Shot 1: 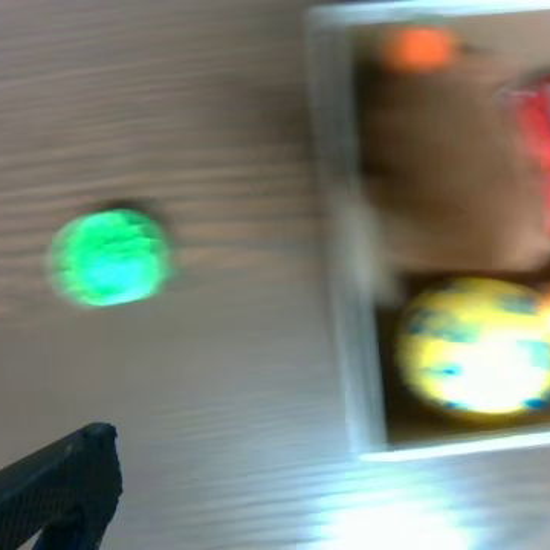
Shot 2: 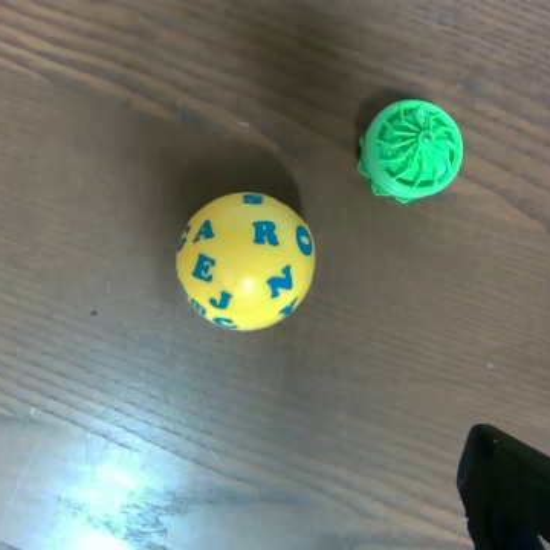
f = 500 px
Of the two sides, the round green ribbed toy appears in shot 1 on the left.
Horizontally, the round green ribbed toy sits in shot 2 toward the right.
